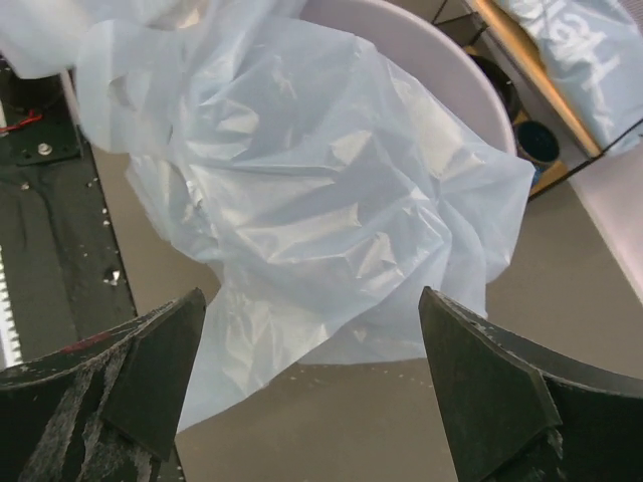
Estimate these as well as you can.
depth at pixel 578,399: 6 cm
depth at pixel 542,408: 7 cm
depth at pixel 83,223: 46 cm
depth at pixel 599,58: 44 cm
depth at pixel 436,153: 27 cm
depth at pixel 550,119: 63 cm
